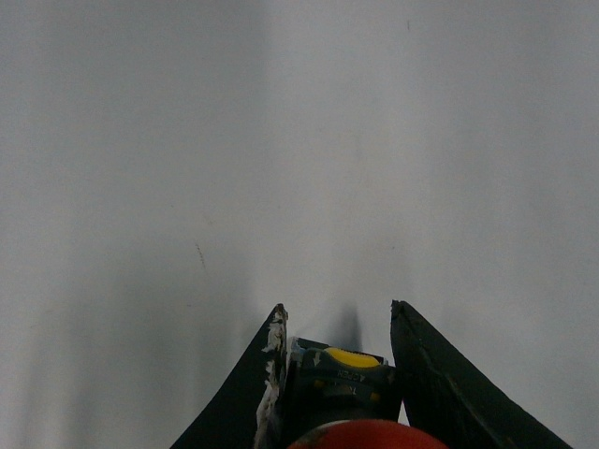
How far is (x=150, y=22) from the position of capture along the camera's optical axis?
5.32 inches

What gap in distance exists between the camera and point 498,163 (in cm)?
13.4

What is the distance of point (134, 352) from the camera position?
11.3 cm

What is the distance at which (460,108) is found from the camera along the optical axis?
0.138 meters

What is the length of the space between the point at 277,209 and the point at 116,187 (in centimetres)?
5.3

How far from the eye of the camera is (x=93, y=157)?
0.410ft

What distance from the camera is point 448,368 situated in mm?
72

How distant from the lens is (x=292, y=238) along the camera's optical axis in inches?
4.84

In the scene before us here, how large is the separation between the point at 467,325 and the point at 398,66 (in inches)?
3.73

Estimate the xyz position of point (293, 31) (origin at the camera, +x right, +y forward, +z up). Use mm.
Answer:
(-5, 138, 75)

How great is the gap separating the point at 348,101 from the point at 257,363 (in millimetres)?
98

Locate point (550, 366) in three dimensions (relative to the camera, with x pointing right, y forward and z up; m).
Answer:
(0.078, 0.121, -0.042)

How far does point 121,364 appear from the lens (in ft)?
0.367

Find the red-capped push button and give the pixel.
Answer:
(371, 432)

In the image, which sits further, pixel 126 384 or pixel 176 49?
pixel 176 49

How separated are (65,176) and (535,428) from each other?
0.141 metres

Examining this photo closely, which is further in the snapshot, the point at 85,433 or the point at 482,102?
the point at 482,102

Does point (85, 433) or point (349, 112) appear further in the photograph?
point (349, 112)
